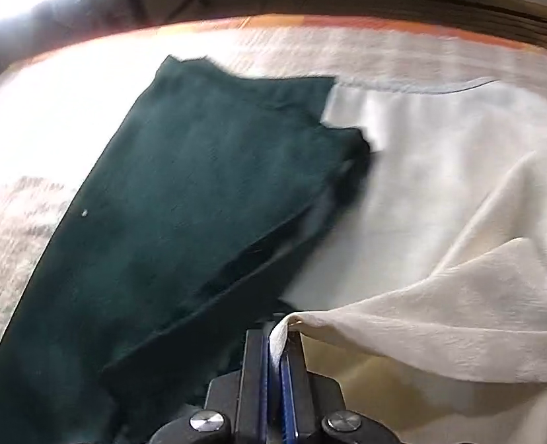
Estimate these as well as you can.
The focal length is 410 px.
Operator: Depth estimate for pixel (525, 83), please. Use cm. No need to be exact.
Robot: 24
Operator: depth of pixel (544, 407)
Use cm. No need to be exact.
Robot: 13
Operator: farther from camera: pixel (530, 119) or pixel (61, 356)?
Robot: pixel (530, 119)
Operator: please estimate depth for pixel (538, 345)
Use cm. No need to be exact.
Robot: 13
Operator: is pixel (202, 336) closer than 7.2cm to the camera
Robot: No
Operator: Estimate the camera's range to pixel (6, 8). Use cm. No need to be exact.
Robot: 34
